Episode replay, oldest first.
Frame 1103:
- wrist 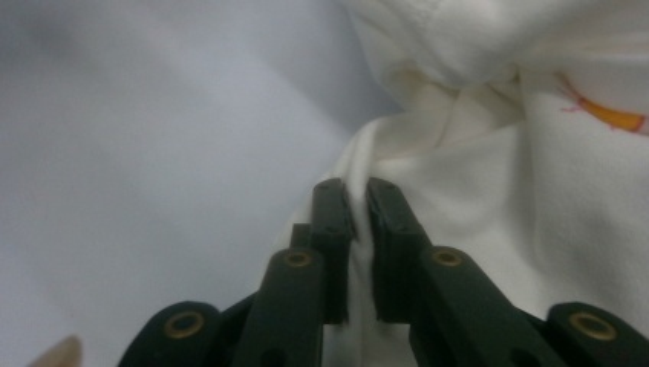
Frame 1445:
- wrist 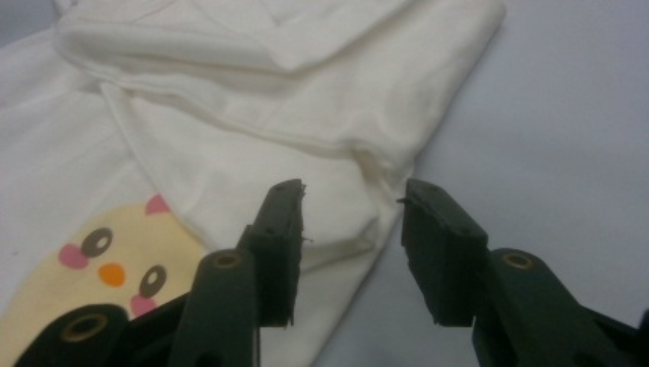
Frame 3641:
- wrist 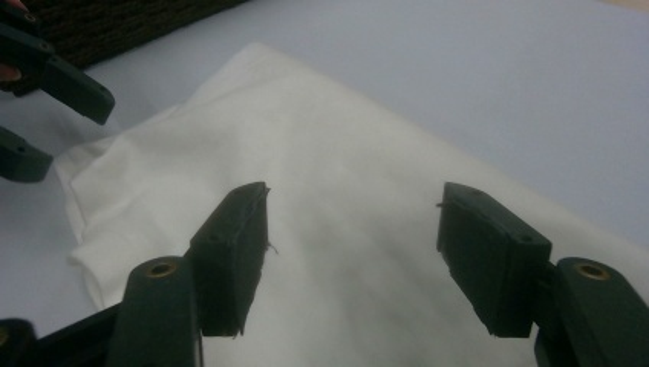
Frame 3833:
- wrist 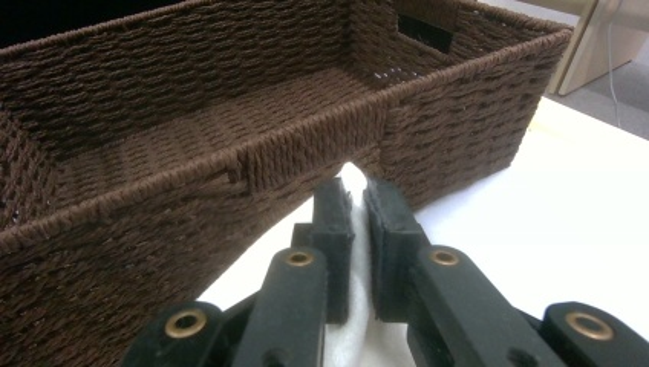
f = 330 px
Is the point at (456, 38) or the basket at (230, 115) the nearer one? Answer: Comparing the point at (456, 38) and the basket at (230, 115), the smaller distance from the camera belongs to the point at (456, 38).
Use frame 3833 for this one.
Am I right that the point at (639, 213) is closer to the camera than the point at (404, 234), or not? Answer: no
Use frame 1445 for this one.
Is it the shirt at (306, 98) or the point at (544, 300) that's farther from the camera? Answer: Between the shirt at (306, 98) and the point at (544, 300), the more distant from the lens is the shirt at (306, 98).
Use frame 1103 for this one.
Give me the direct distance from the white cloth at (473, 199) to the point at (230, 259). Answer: A straight line from the white cloth at (473, 199) to the point at (230, 259) would be 8.4 cm long.
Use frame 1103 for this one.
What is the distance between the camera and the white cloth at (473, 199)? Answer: Relative to the camera, the white cloth at (473, 199) sits at a depth of 10.7 cm.
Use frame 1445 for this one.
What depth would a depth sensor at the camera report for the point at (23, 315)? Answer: The point at (23, 315) has a depth from the camera of 13.1 cm.
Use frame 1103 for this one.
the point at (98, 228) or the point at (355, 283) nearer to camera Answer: Checking the point at (98, 228) against the point at (355, 283), the one with less depth is the point at (355, 283).
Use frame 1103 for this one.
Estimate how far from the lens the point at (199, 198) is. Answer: The point at (199, 198) has a depth from the camera of 12.1 cm.
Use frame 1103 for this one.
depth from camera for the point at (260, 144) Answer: The distance between the lens and the point at (260, 144) is 12.6 cm.
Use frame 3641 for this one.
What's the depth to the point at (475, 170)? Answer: The camera depth at the point at (475, 170) is 18.6 cm.
